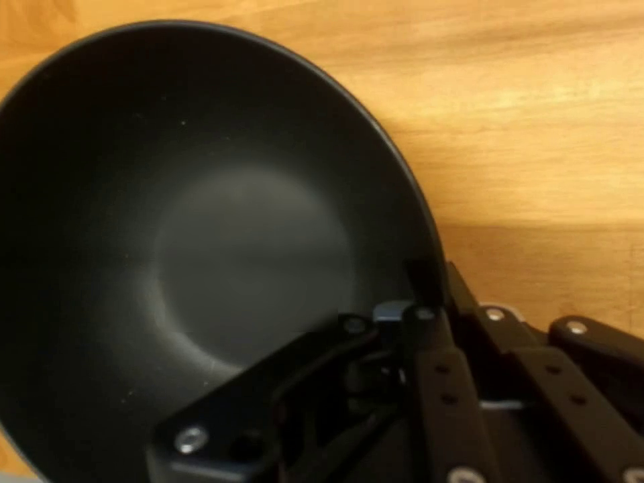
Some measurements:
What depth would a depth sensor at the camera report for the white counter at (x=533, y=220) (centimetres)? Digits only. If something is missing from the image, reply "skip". skip
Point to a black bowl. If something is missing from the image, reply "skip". (x=191, y=227)
